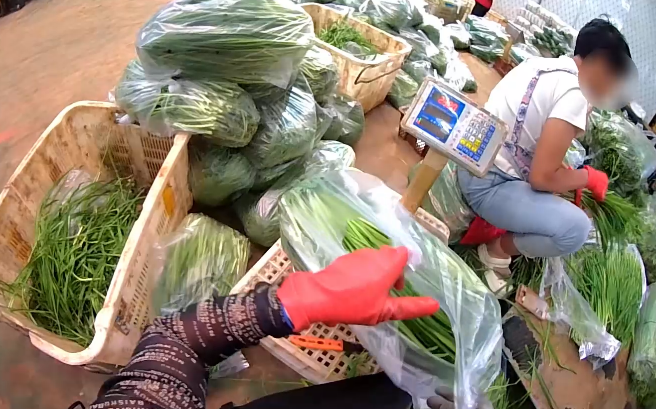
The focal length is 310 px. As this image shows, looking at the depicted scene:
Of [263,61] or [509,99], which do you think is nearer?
[263,61]

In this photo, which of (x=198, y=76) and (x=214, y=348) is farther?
(x=198, y=76)

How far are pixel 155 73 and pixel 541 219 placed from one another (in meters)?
1.083

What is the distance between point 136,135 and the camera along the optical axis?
2.485ft

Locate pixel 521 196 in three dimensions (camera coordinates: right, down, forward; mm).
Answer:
(540, -13, 726)

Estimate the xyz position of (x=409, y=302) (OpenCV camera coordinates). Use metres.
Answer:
(0.083, 0.099, 0.290)

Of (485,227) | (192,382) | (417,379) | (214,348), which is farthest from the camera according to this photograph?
(485,227)

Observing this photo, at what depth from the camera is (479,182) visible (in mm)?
878

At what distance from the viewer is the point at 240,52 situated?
2.085 feet

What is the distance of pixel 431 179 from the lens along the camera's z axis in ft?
2.627

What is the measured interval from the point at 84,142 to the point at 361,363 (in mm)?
1025

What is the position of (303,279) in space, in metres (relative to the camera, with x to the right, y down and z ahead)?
(-0.024, 0.076, 0.302)

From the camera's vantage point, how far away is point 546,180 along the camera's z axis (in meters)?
0.675

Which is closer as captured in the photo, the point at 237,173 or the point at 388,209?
the point at 388,209

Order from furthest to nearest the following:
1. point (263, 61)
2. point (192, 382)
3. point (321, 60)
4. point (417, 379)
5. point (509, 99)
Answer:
1. point (321, 60)
2. point (509, 99)
3. point (263, 61)
4. point (417, 379)
5. point (192, 382)

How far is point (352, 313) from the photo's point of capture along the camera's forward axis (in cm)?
28.4

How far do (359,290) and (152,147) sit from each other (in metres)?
0.795

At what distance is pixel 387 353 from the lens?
0.410m

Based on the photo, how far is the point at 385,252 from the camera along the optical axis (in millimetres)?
320

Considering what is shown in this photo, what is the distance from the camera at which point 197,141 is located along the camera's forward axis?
0.773m

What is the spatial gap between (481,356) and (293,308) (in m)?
0.283

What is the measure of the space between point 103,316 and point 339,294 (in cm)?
40.4

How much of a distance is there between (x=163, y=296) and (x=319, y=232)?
15.77 inches
